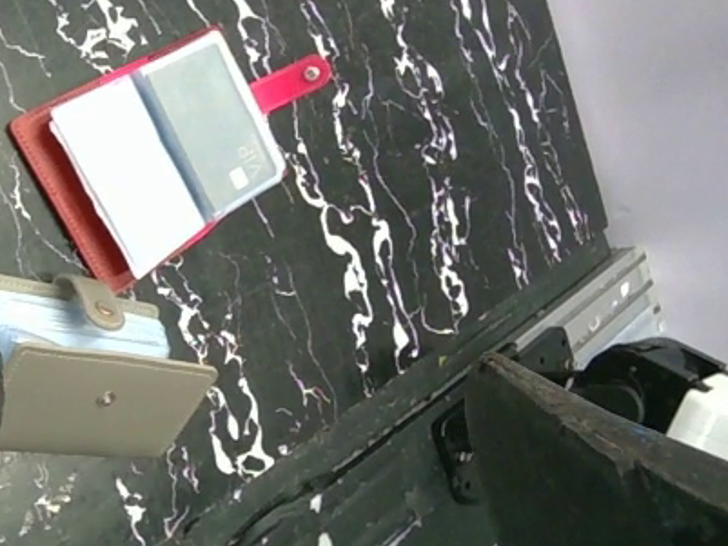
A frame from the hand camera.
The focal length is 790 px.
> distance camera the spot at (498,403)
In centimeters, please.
13.5
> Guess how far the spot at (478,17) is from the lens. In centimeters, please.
70.3
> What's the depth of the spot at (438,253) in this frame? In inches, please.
24.6
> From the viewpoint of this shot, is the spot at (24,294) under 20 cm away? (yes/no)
No
